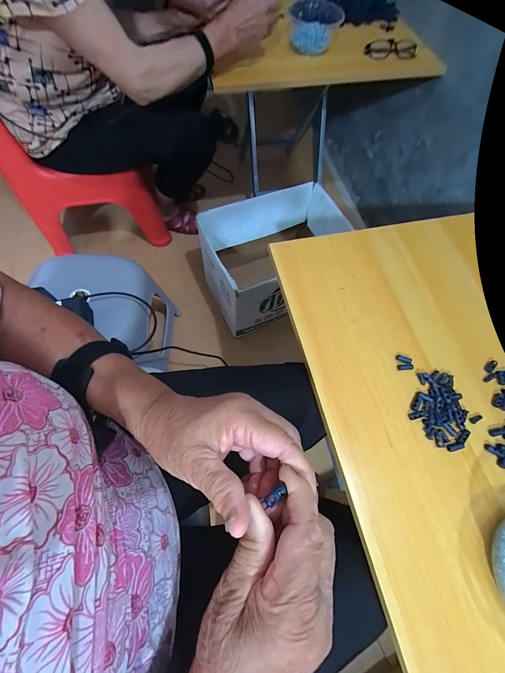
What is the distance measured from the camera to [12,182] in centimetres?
71.3

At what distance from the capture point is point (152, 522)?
248 millimetres

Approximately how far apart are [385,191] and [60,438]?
1214mm

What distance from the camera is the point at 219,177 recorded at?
3.709ft

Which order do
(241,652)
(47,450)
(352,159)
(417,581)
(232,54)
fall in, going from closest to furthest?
1. (241,652)
2. (47,450)
3. (417,581)
4. (232,54)
5. (352,159)

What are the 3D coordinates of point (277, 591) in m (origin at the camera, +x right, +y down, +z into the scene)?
(0.014, 0.137, 0.146)

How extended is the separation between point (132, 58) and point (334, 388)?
667 mm

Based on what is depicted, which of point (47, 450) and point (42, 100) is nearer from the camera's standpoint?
point (47, 450)

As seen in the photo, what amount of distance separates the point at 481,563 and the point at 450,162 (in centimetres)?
91.3

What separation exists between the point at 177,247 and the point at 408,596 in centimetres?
107.4

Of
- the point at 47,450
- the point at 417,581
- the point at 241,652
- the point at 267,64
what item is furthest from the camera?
the point at 267,64

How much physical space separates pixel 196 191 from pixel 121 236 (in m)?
0.357

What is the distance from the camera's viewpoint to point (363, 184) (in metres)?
1.160

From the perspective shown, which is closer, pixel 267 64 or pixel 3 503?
pixel 3 503

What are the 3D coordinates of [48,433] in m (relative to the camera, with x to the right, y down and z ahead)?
(-0.130, 0.062, 0.174)

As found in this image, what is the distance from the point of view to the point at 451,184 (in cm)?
76.8

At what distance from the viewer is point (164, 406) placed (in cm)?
22.3

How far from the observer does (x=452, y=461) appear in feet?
1.059

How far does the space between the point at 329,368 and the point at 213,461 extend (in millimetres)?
217

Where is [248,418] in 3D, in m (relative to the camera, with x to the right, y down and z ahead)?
(-0.003, 0.061, 0.203)

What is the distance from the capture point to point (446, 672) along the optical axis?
25.0cm

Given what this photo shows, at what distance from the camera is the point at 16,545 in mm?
135

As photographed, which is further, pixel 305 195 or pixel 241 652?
pixel 305 195
